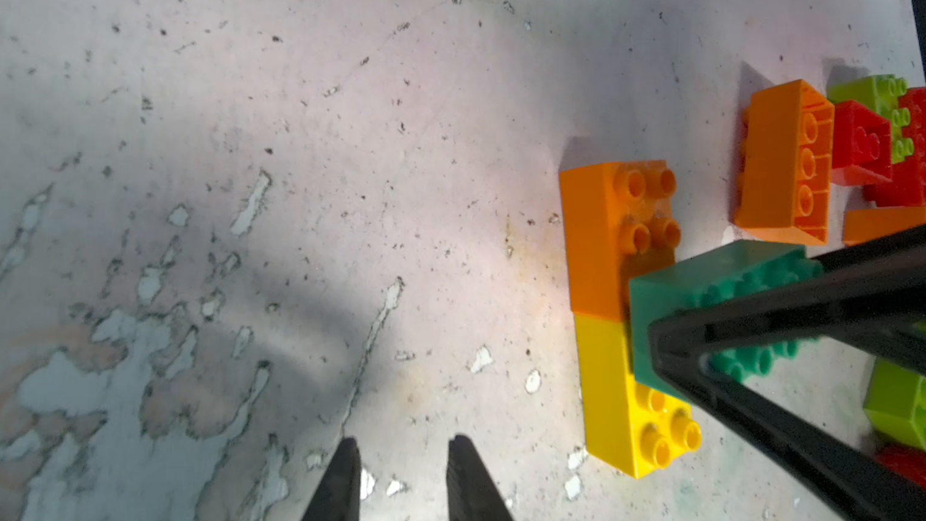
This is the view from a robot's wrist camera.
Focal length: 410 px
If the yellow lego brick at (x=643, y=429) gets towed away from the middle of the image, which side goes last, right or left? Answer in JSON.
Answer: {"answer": "left"}
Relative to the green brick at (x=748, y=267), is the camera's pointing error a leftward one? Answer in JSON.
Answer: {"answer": "yes"}
